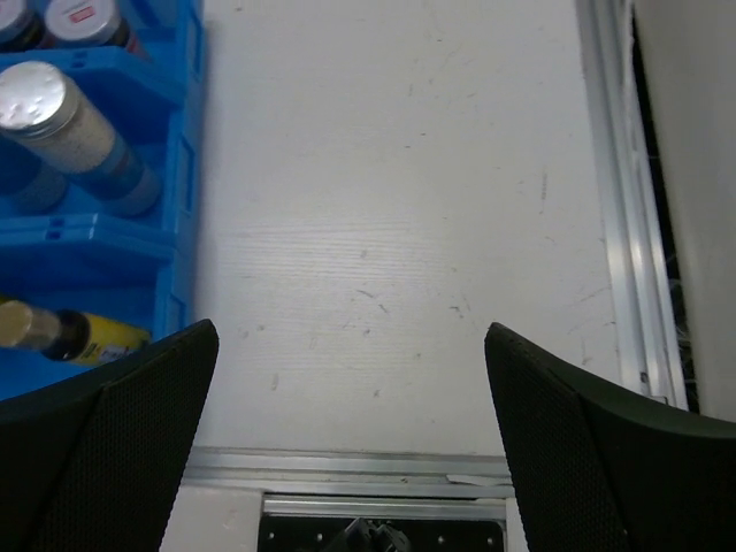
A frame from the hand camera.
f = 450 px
Prompt: Straight-line distance, the rail seen at 621,230 to pixel 652,485?
Response: 45.4 centimetres

Prompt: I'd like the distance from the camera to pixel 662,61.
Response: 52.1 centimetres

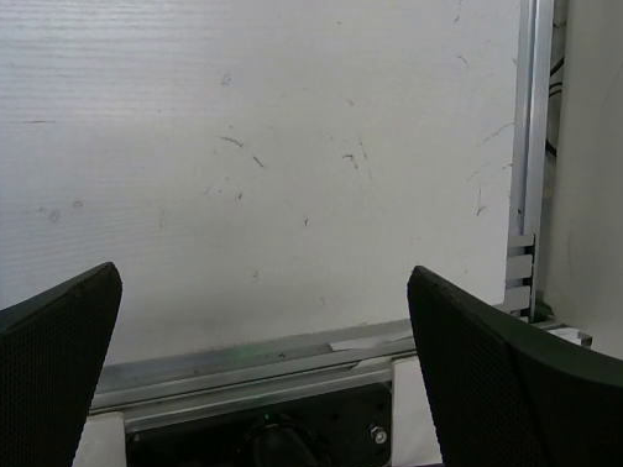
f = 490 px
Prompt: Straight-line distance, pixel 315,460 to pixel 462,302?
Response: 20.9 centimetres

Prompt: I'd like the distance from the camera to pixel 6,63.
Response: 25.6 centimetres

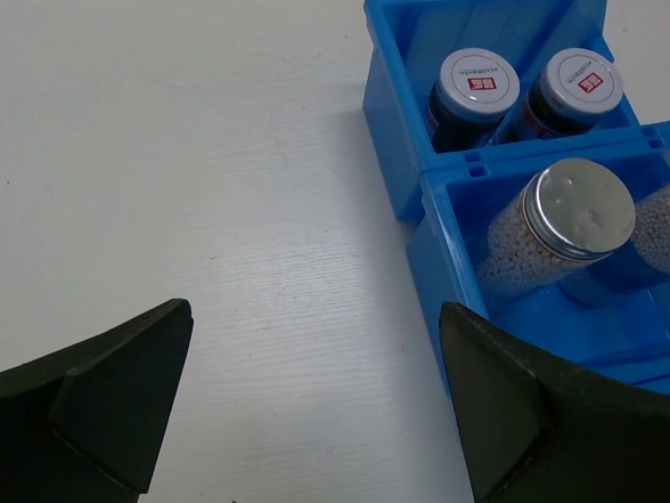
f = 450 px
Prompt: Straight-line distance, the bin wall seen at 389,154 to the granule-filled jar seen at 577,207?
Response: 17.6 centimetres

Prompt: I'd like the distance from the camera to pixel 408,437.
Response: 33.6 centimetres

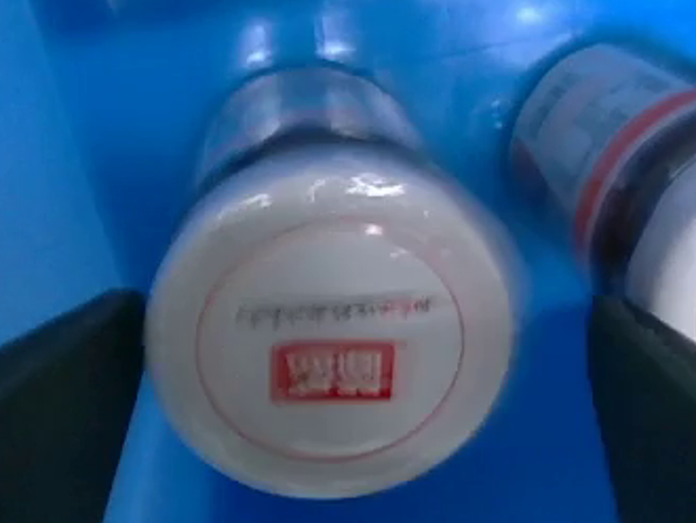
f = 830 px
Prompt: Straight-line distance, pixel 688,502 to the jar seen at 334,359?
Response: 6.2 centimetres

Prompt: I'd like the distance from the camera to the jar seen at 334,359.
Response: 14.0 centimetres

